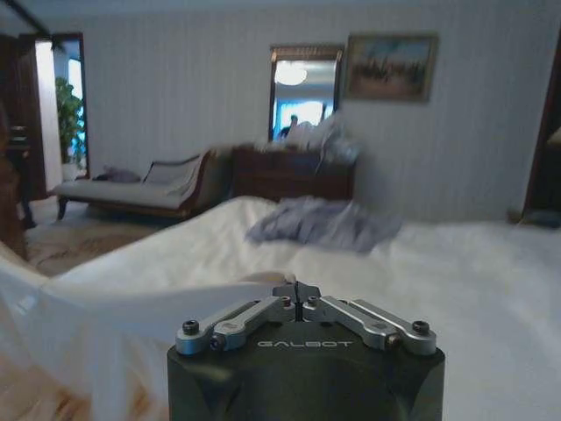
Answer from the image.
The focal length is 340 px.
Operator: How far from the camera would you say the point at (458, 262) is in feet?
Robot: Roughly 3.3 feet.
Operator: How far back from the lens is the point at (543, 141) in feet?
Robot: Roughly 9.8 feet.
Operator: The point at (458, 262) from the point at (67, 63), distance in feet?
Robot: Roughly 18.8 feet.
